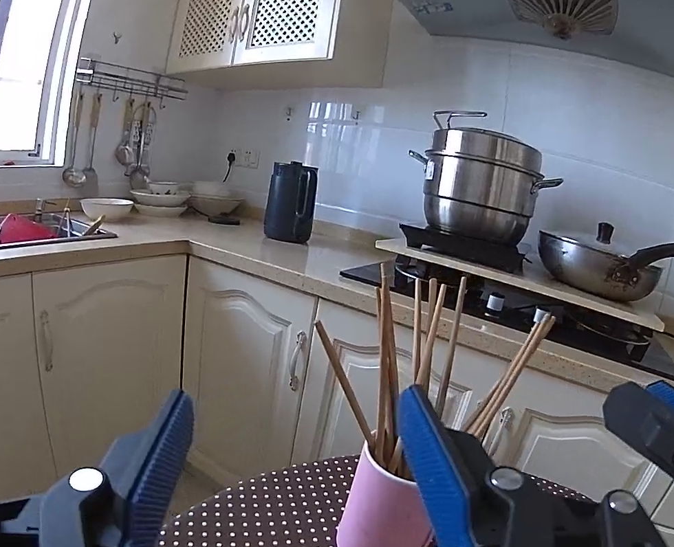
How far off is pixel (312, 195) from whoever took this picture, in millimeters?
1198mm

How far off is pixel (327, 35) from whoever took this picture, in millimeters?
1039mm

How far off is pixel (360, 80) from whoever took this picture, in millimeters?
1267mm

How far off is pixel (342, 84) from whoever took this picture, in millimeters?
1337mm

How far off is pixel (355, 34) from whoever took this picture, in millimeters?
1105mm

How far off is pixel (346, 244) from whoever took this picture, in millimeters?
1310mm

